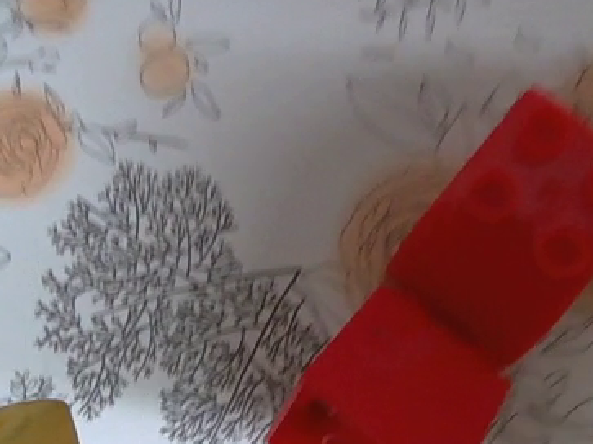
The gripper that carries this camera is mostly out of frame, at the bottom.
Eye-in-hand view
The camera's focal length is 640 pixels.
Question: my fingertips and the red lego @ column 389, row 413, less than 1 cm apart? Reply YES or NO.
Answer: NO

